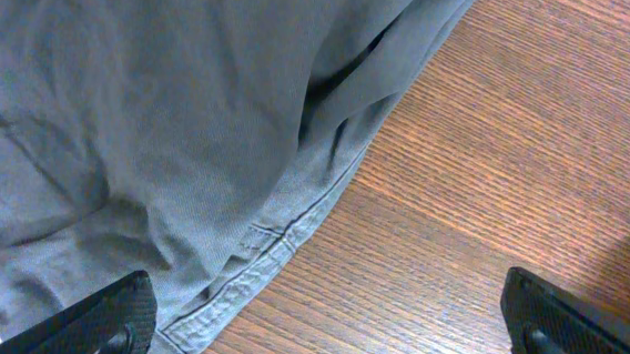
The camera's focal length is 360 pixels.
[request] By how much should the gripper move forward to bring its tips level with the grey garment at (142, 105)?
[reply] That'd be 37 mm.
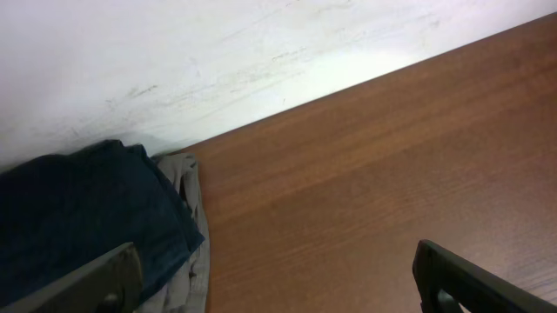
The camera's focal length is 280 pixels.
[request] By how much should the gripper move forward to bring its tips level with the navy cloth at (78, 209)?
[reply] That'd be 254 mm.
